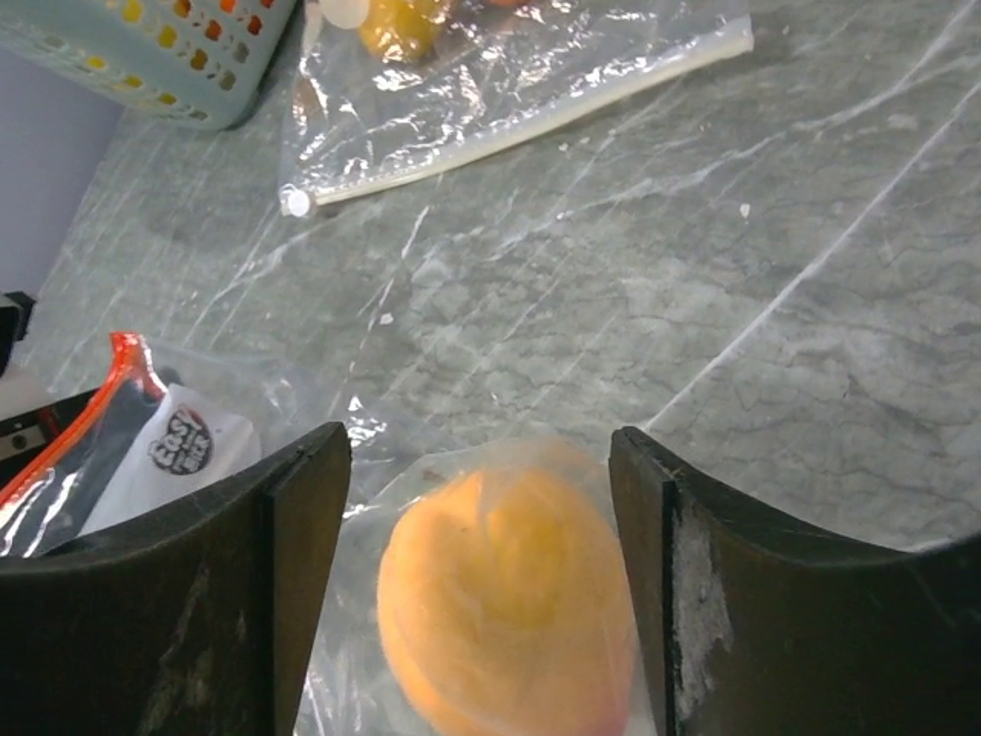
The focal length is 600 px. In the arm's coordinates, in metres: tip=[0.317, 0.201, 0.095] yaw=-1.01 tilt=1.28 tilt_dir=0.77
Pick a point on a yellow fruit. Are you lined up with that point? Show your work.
Yellow fruit: at (400, 29)
Where the gripper would land, going straight down: (628, 477)
Gap right in the picture ≈ -0.092 m
Gap up in the picture ≈ 0.231 m
Picture right, in the arm's axes = (cos(yaw), sin(yaw)) = (cos(-1.01), sin(-1.01)) = (0.532, -0.847)
Picture up, in the arm's axes = (-sin(yaw), cos(yaw)) = (0.847, 0.532)
Move = gap right * picture right + gap up * picture up = -0.092 * (0.532, -0.847) + 0.231 * (0.847, 0.532) = (0.147, 0.201) m
New position = tip + move = (0.317, 0.201) + (0.147, 0.201) = (0.464, 0.402) m
Length of the move = sqrt(0.147^2 + 0.201^2) = 0.249 m
Lined up (within 0.02 m)? 0.249 >= 0.02, so no
